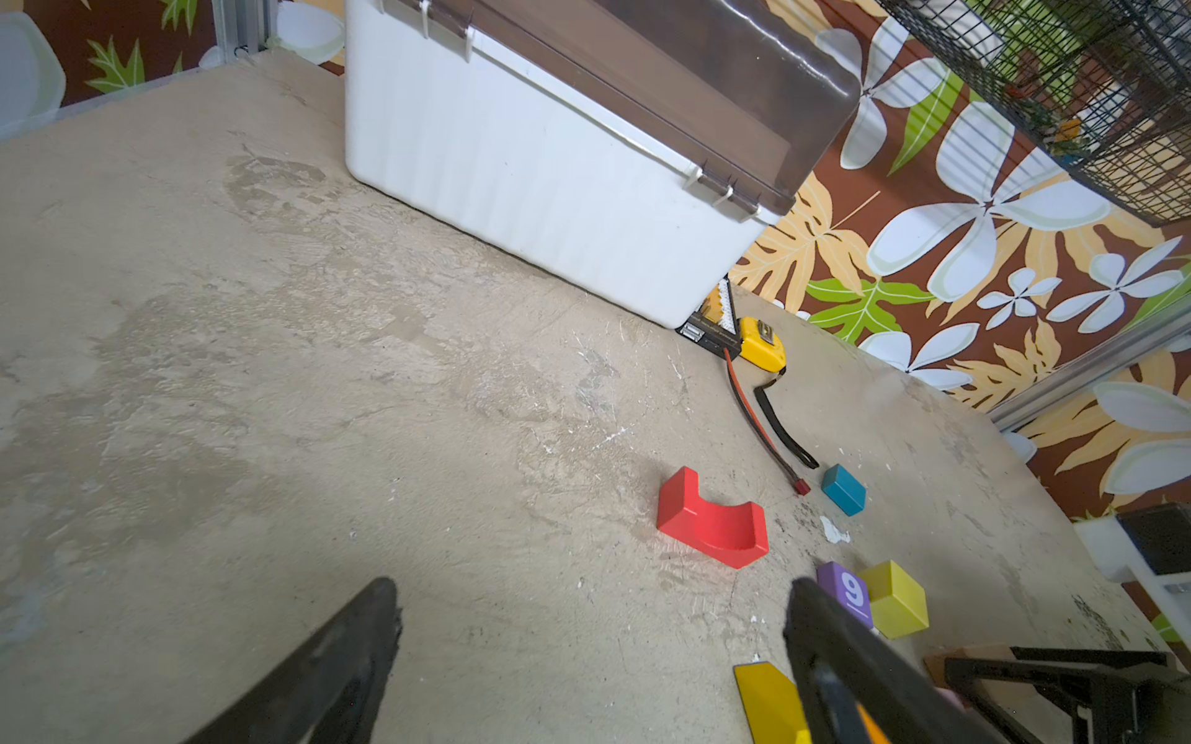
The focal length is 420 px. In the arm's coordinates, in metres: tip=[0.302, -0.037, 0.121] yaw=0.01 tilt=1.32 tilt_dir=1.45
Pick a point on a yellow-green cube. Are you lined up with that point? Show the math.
Yellow-green cube: pixel (895, 593)
Going straight down, the gripper lands at: (459, 712)
Gap right in the image ≈ 0.265 m
Gap up in the image ≈ 0.071 m
Image right, in the arm's axes = (cos(yaw), sin(yaw)) = (cos(0.01), sin(0.01)) = (1.000, 0.010)
Image up, in the arm's axes = (-sin(yaw), cos(yaw)) = (-0.010, 1.000)
Move = gap right × image right + gap up × image up = 0.265 × (1.000, 0.010) + 0.071 × (-0.010, 1.000) = (0.264, 0.074) m
New position = tip + move = (0.302, -0.037) + (0.264, 0.074) = (0.566, 0.037) m
Length of the move = √(0.264² + 0.074²) = 0.274 m
Lined up (within 0.02 m)? 0.274 ≥ 0.02, so no
